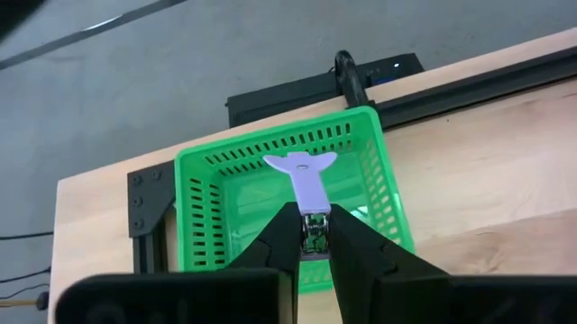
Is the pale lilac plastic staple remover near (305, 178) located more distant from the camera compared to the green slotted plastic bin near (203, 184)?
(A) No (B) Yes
A
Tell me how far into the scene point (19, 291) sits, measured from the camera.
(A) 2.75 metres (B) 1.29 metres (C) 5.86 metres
B
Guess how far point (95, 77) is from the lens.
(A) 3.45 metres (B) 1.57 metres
B
